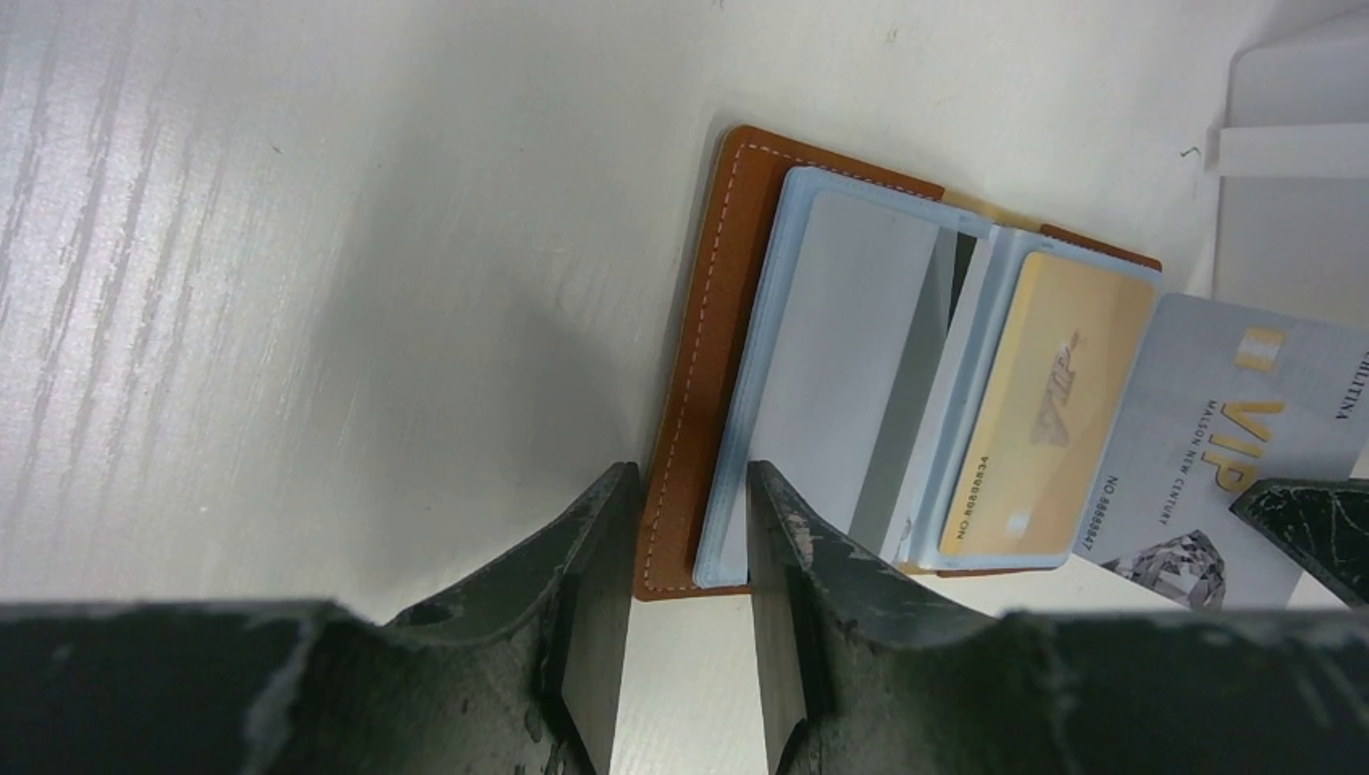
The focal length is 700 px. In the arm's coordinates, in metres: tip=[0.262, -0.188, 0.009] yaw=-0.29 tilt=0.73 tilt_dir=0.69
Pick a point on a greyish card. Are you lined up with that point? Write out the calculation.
Greyish card: pixel (1242, 407)
Going straight down, the gripper lands at: (686, 476)
Error right in the picture ~ 0.148 m
Error up in the picture ~ 0.004 m
Picture right, in the arm's axes = (cos(yaw), sin(yaw)) = (cos(-0.29), sin(-0.29)) = (0.958, -0.286)
Picture up, in the arm's axes = (-sin(yaw), cos(yaw)) = (0.286, 0.958)
Move = error right * picture right + error up * picture up = 0.148 * (0.958, -0.286) + 0.004 * (0.286, 0.958) = (0.143, -0.038) m
Goal = tip + move = (0.262, -0.188) + (0.143, -0.038) = (0.405, -0.226) m
Length of the move = sqrt(0.143**2 + (-0.038)**2) = 0.148 m
Lined up (within 0.02 m)? 0.148 >= 0.02, so no
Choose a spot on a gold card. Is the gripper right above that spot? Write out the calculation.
Gold card: pixel (1080, 307)
Going straight down, the gripper lands at: (686, 476)
Error right in the picture ~ 0.111 m
Error up in the picture ~ 0.029 m
Picture right, in the arm's axes = (cos(yaw), sin(yaw)) = (cos(-0.29), sin(-0.29)) = (0.958, -0.286)
Picture up, in the arm's axes = (-sin(yaw), cos(yaw)) = (0.286, 0.958)
Move = error right * picture right + error up * picture up = 0.111 * (0.958, -0.286) + 0.029 * (0.286, 0.958) = (0.115, -0.004) m
Goal = tip + move = (0.262, -0.188) + (0.115, -0.004) = (0.377, -0.192) m
Length of the move = sqrt(0.115**2 + (-0.004)**2) = 0.115 m
Lined up (within 0.02 m)? 0.115 >= 0.02, so no
